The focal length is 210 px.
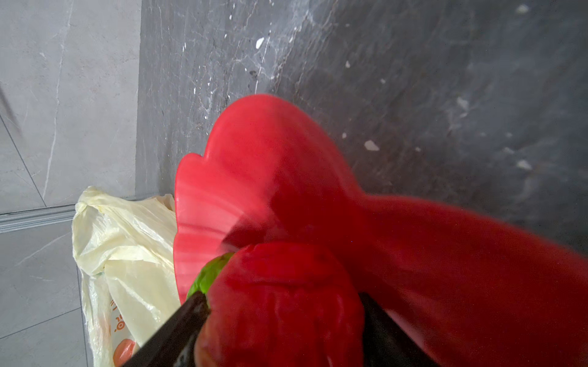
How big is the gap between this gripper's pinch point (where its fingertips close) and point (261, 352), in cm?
3.2

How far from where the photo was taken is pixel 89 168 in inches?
23.41

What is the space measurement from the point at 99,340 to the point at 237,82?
0.41m

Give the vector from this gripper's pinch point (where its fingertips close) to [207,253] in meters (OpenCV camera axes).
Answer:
(-0.056, 0.000, 0.063)

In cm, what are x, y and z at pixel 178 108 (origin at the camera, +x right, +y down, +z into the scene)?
(-14.2, -9.7, 28.3)

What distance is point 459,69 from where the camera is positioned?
0.07 metres

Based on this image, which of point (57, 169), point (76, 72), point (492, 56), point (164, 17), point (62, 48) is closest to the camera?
point (492, 56)

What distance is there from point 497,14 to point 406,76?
2.6 centimetres

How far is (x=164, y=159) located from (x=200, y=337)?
362 millimetres

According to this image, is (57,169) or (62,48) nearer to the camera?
(62,48)

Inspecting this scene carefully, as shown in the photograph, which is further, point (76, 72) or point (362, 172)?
point (76, 72)

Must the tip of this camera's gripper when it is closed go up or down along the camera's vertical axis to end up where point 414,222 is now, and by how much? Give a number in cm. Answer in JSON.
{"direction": "up", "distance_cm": 3.5}

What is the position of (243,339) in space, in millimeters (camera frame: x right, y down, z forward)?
(-12, 46, 65)

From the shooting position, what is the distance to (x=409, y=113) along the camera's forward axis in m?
0.08

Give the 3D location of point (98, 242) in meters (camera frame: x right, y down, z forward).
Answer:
(-0.219, 0.066, 0.246)

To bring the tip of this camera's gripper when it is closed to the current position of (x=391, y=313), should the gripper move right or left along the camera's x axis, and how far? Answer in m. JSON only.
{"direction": "right", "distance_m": 0.051}

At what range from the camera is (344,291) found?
76mm

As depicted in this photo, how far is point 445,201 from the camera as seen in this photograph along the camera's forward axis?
0.08m

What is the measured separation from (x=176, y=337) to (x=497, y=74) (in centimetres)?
12.8

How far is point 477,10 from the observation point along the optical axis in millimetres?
65

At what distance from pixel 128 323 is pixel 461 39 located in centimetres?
33.7

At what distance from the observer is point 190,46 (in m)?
0.23

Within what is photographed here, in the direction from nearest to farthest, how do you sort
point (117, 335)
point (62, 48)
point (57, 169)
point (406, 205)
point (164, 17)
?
point (406, 205) → point (164, 17) → point (117, 335) → point (62, 48) → point (57, 169)

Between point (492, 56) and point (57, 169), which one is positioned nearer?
point (492, 56)

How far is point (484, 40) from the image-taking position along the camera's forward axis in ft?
0.21

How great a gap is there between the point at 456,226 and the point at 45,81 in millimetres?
641

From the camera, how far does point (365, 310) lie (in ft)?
0.26
